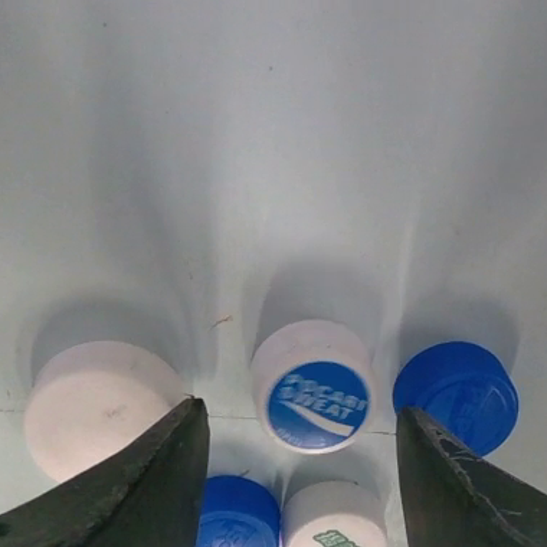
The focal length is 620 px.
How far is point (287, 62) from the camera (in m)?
0.13
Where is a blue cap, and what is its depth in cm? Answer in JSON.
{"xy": [452, 383], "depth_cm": 15.0}
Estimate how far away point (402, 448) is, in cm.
14.1
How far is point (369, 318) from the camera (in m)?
0.15
